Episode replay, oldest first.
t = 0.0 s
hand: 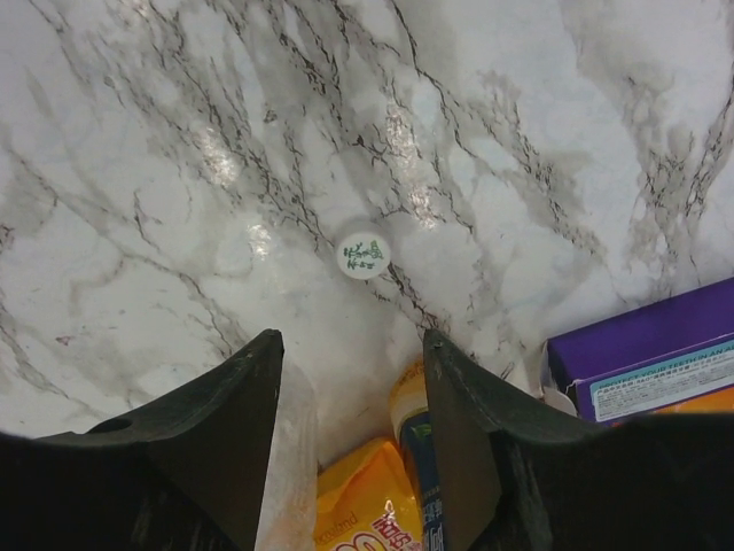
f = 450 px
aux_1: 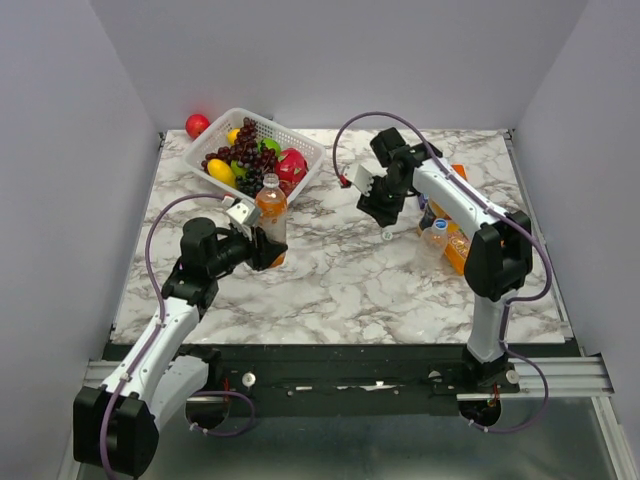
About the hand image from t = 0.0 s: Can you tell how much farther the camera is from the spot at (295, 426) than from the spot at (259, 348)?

19.3 centimetres

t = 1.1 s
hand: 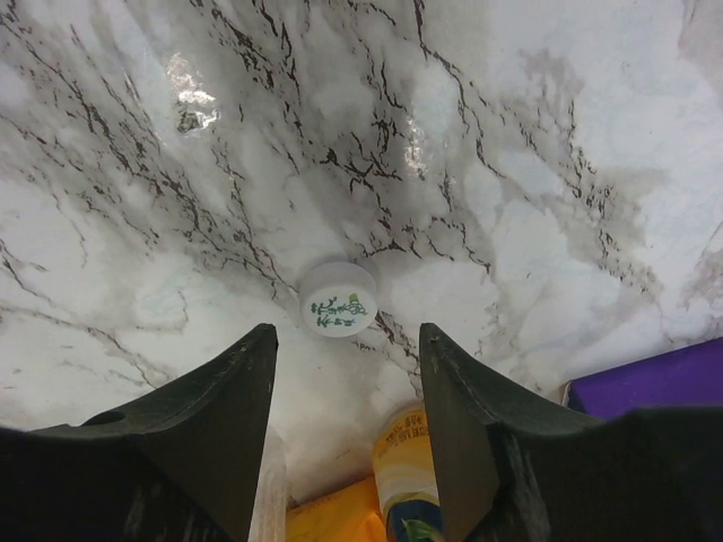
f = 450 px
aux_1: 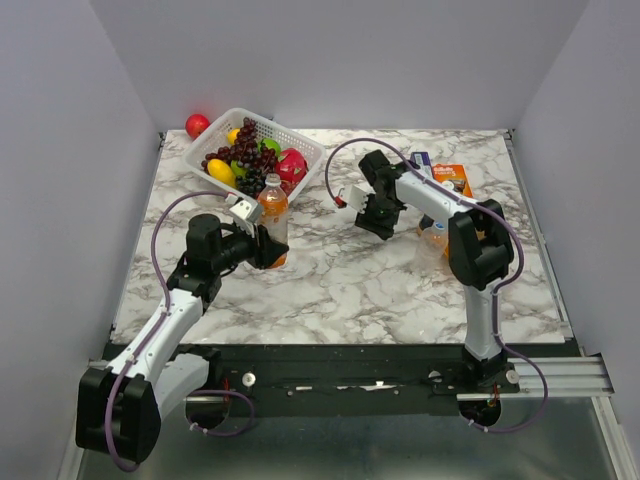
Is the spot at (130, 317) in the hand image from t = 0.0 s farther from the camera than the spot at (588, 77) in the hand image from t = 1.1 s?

yep

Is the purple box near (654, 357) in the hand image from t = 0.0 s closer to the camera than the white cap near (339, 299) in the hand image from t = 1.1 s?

nope

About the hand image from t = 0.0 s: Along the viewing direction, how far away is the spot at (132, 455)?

5.5 centimetres

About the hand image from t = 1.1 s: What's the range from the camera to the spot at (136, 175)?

13.7 centimetres

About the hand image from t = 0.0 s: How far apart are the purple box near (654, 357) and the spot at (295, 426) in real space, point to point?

23.0 centimetres

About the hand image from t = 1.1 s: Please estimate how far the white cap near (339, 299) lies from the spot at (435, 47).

8.8 centimetres

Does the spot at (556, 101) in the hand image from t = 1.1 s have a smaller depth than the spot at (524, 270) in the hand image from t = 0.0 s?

yep

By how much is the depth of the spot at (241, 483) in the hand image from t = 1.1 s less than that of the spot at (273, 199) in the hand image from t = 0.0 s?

12.3 centimetres

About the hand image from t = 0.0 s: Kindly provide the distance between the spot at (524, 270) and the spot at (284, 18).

18.0 centimetres

